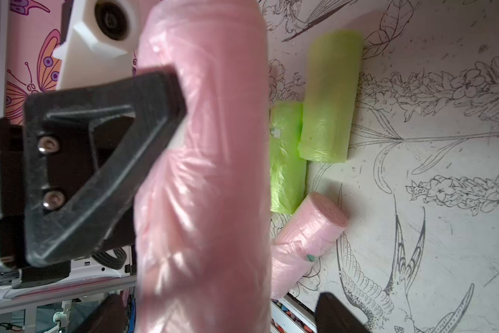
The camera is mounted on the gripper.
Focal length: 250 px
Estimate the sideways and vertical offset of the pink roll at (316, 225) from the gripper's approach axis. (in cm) 10.4 right / 8.4 down
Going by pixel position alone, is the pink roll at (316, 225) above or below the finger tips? above
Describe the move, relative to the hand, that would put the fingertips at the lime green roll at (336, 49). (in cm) 12.3 right / 7.5 up / 22.6 forward
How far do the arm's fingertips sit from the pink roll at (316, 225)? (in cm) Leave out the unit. 20.2
